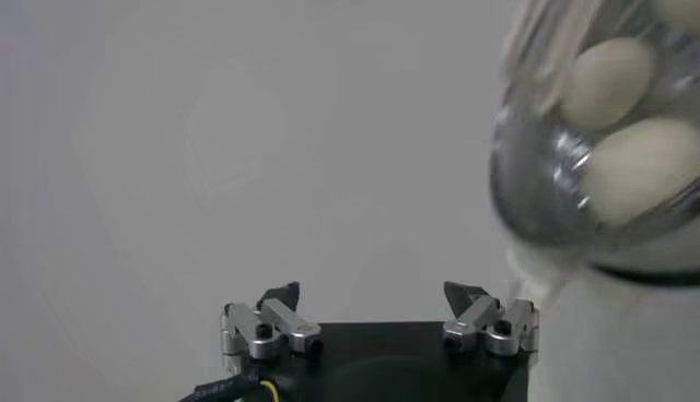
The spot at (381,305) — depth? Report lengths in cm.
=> That's 63.3 cm.
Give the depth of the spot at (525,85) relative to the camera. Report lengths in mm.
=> I'd say 364 mm.
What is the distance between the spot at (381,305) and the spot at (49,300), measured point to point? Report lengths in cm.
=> It comes to 58.4 cm.
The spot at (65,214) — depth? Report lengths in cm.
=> Approximately 60.2 cm.
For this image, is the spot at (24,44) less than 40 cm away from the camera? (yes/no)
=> No
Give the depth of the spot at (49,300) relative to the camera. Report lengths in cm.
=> It's 63.0 cm away.
